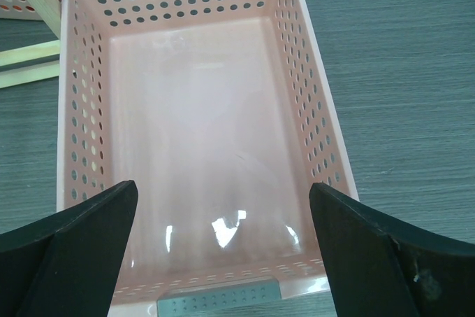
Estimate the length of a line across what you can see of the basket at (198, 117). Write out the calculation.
Actual span ≈ 21.2 cm
Edge pixels: (58, 148), (345, 148)
Span in pixels = 345 − 58 = 287 px
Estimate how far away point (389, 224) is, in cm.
9.2
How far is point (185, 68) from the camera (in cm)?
33.4
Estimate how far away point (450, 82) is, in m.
0.33
